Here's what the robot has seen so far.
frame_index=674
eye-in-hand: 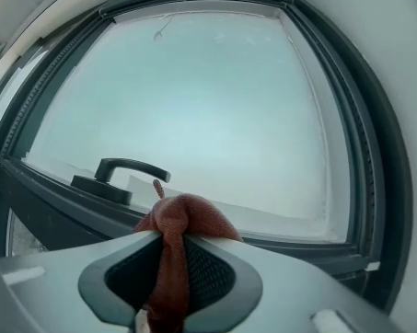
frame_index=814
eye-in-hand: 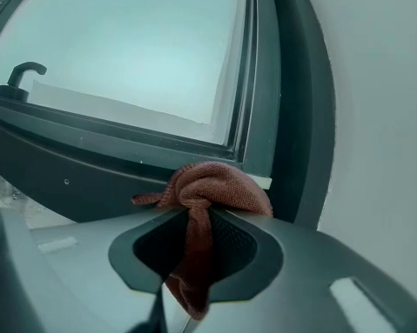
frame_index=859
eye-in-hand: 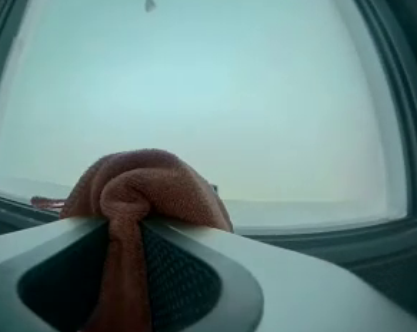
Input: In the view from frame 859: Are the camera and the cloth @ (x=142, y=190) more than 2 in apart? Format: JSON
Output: {"answer": true}
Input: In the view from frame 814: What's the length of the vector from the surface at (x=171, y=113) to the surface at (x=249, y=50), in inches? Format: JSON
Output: {"answer_in": 5.2}
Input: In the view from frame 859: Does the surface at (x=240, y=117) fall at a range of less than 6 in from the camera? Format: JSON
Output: {"answer": false}
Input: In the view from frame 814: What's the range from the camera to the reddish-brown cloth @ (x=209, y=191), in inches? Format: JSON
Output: {"answer_in": 4.1}
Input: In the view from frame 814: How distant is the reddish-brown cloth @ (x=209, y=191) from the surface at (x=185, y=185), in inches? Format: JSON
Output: {"answer_in": 0.8}
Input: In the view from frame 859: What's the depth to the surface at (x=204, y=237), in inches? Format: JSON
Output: {"answer_in": 3.5}
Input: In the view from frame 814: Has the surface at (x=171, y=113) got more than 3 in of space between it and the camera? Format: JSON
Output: {"answer": true}
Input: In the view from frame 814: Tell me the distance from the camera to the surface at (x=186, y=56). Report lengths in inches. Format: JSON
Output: {"answer_in": 6.3}
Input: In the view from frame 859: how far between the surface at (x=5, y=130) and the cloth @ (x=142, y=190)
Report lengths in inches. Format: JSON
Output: {"answer_in": 17.8}
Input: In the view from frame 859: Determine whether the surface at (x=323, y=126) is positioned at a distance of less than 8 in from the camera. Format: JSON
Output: {"answer": false}
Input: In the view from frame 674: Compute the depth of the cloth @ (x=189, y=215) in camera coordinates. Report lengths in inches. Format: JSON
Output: {"answer_in": 3.9}
